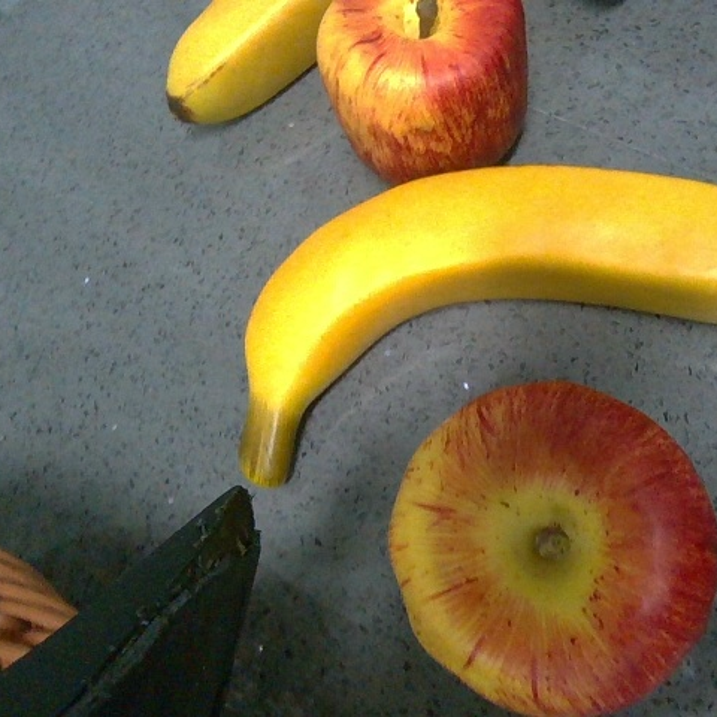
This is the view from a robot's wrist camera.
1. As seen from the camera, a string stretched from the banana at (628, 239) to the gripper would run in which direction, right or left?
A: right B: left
B: left
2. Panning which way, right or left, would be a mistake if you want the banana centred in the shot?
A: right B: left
B: left
